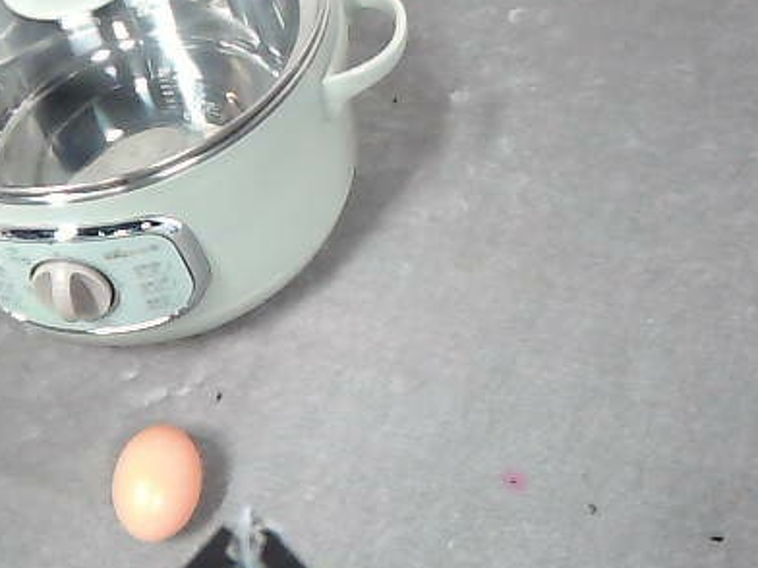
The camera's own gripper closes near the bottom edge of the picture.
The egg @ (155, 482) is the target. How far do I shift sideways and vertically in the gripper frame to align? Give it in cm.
left 4.6; down 12.3
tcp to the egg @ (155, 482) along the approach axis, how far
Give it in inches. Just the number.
9.9
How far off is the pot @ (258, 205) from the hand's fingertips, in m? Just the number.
0.303
